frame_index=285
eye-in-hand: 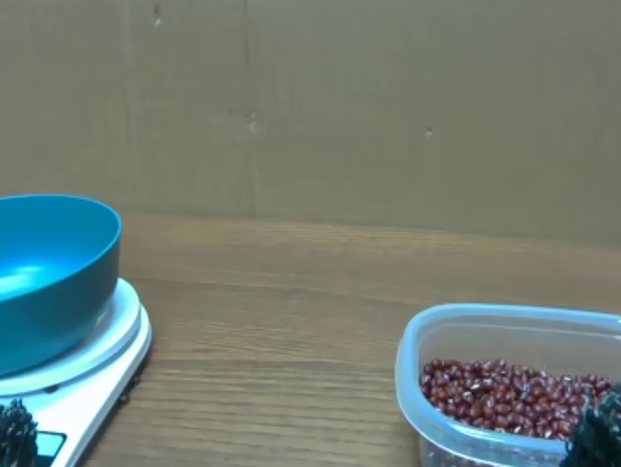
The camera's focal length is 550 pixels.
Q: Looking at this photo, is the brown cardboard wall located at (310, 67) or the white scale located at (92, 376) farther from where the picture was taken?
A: the brown cardboard wall
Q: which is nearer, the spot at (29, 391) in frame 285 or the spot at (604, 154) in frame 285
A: the spot at (29, 391) in frame 285
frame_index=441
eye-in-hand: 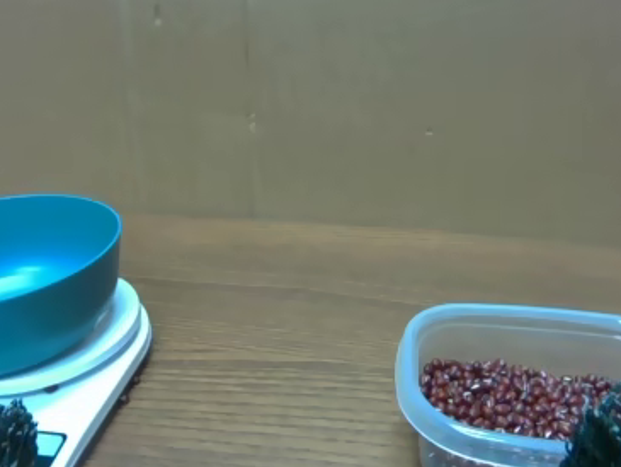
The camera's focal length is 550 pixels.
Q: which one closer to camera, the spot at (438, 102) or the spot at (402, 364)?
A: the spot at (402, 364)
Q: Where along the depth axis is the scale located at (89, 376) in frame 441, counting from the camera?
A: 35.8cm
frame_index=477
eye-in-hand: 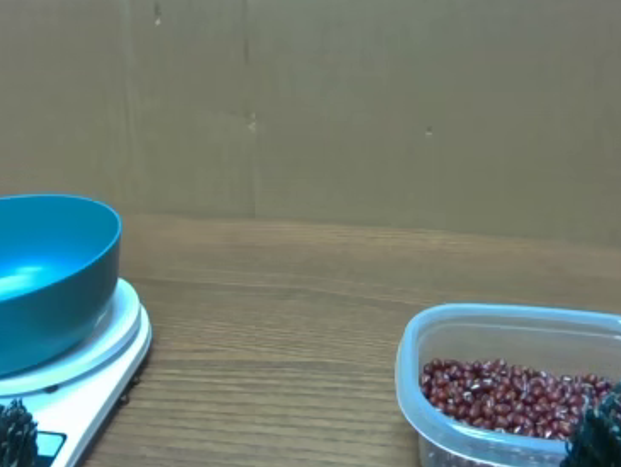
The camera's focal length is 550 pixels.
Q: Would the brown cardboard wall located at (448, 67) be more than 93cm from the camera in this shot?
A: no
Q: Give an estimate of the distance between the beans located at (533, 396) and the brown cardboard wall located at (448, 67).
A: 34.7cm
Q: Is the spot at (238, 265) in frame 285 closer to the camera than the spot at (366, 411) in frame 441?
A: no
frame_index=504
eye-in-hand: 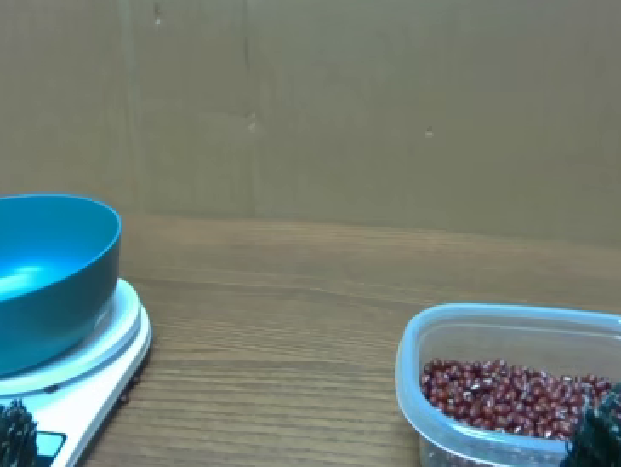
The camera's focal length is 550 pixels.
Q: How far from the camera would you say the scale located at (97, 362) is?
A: 35.7cm
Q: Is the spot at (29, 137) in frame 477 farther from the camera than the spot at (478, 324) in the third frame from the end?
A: yes
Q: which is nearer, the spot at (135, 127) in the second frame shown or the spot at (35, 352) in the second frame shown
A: the spot at (35, 352) in the second frame shown
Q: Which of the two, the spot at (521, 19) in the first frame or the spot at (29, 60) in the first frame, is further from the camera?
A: the spot at (29, 60) in the first frame
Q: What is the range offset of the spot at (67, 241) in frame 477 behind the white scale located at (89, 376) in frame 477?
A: 7.2cm
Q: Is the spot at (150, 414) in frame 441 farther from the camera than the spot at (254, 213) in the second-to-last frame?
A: no
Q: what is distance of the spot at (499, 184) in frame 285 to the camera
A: 58.4cm
